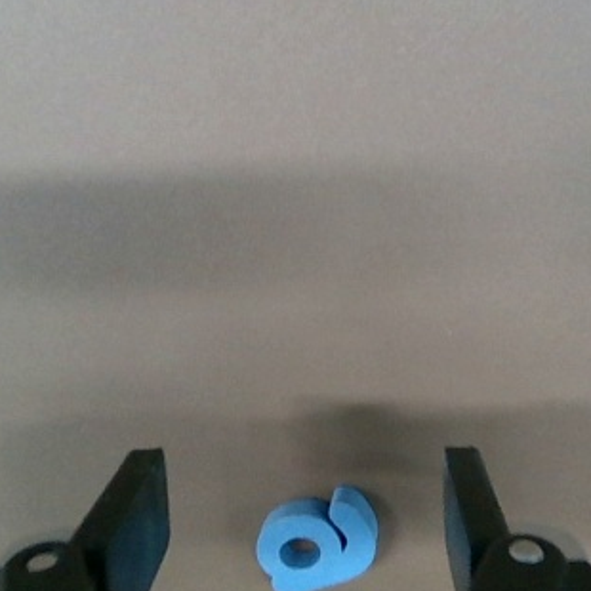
At its longest, the small rounded blue lowercase letter located at [317, 542] measures roughly 35 mm.
Width-wise, the small rounded blue lowercase letter located at [317, 542] comes in at 24 mm.
In camera coordinates, the small rounded blue lowercase letter located at [317, 542] has a depth of 197 mm.
